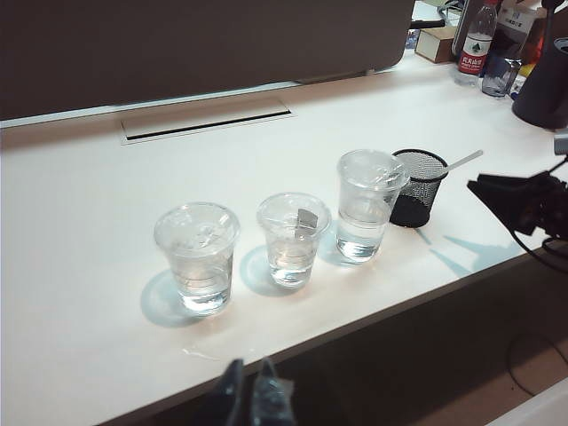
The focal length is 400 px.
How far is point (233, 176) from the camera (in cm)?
76.0
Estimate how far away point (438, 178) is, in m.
0.610
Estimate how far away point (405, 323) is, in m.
1.407
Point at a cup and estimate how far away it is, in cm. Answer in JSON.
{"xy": [196, 234], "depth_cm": 45.6}
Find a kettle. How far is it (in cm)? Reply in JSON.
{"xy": [541, 102], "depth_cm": 94.8}
